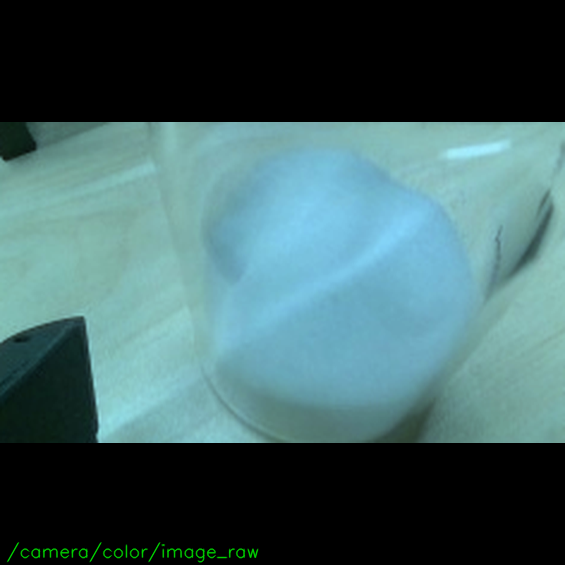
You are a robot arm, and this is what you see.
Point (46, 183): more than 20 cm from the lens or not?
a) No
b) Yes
a
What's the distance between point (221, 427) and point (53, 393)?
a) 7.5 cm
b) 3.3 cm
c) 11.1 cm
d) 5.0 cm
d
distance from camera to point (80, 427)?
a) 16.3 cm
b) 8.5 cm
b
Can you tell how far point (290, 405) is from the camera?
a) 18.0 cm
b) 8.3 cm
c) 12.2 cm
c
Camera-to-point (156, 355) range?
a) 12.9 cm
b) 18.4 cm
a
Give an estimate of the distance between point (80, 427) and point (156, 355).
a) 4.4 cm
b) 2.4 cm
a
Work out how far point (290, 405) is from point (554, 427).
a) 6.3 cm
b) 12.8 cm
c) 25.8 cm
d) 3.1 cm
a
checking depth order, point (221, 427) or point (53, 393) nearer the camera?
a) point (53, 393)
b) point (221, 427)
a
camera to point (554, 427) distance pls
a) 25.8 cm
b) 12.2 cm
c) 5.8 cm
b
